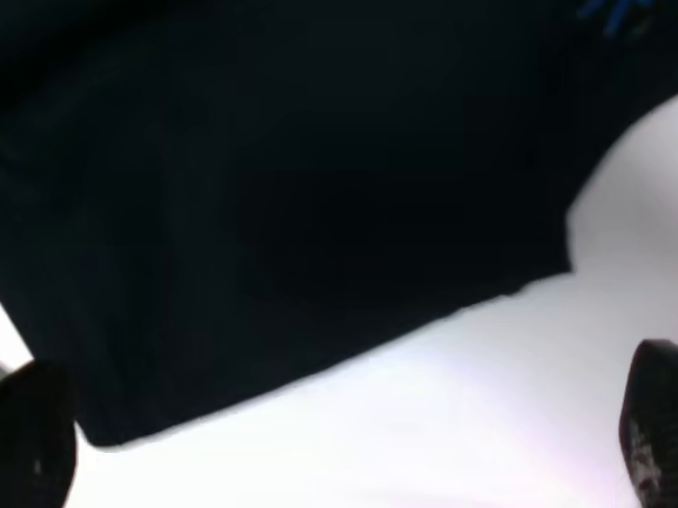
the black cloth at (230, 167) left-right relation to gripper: Left.
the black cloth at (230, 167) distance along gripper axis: 14 cm.
